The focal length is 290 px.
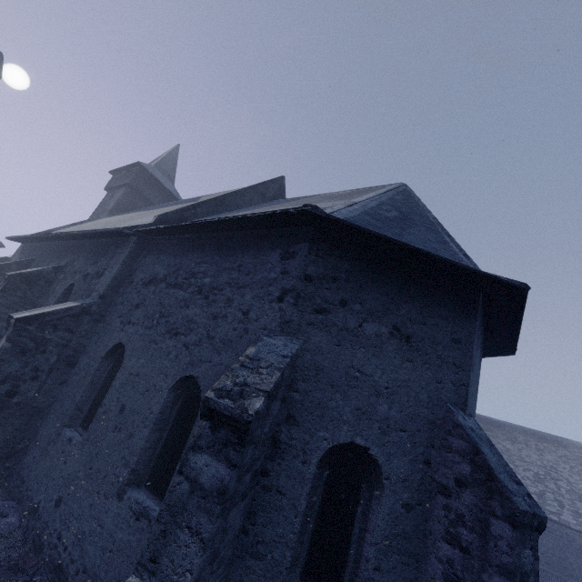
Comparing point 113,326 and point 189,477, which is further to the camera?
point 113,326

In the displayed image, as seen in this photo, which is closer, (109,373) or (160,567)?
(160,567)

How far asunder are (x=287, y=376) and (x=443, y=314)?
9.99 feet

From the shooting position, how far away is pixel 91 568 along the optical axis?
4441 mm

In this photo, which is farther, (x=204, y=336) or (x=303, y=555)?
(x=204, y=336)

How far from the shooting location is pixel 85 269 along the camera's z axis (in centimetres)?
948

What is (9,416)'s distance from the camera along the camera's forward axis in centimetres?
669

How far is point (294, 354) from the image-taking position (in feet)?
14.2

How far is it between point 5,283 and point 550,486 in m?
34.7

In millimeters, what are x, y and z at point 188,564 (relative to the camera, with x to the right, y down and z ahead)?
(-987, 2636, 2807)

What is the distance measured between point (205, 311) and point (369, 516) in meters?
4.40

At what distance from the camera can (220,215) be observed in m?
10.2

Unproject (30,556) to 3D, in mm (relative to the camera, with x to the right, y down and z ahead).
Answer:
(-4613, 4710, 5152)

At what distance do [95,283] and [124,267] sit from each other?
3.30ft

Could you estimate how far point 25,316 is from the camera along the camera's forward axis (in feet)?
22.2

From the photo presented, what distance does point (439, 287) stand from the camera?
5.36 metres

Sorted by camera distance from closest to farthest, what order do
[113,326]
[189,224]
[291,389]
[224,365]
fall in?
1. [291,389]
2. [224,365]
3. [189,224]
4. [113,326]

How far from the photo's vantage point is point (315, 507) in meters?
4.13

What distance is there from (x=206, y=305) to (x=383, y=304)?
136 inches

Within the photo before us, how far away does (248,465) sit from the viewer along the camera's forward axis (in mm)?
3500

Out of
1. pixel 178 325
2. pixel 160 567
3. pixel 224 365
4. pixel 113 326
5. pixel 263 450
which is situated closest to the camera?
pixel 160 567

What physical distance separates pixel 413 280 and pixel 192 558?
493 cm

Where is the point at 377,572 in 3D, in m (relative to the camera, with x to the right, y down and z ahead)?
(1.17, 3.79, 3.92)
